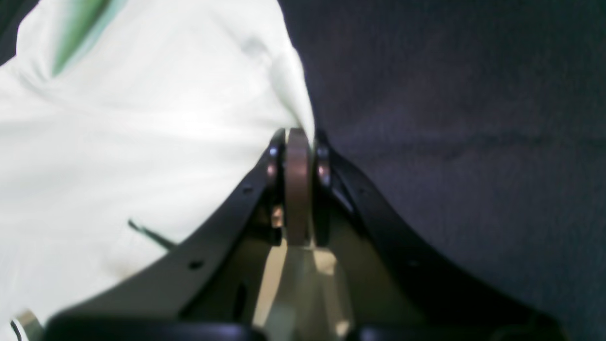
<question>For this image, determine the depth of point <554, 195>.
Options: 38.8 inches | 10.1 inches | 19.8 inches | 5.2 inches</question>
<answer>5.2 inches</answer>
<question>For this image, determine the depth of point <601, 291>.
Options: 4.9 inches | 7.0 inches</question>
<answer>4.9 inches</answer>
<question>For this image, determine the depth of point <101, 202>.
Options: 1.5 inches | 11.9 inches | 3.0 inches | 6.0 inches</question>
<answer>6.0 inches</answer>
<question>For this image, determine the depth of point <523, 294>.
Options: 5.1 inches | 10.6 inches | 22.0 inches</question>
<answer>5.1 inches</answer>
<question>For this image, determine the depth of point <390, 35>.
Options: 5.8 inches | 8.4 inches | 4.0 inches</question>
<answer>5.8 inches</answer>
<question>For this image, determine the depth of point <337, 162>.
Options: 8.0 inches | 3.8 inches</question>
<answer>3.8 inches</answer>
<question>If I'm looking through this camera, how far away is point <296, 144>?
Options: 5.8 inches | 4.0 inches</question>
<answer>4.0 inches</answer>
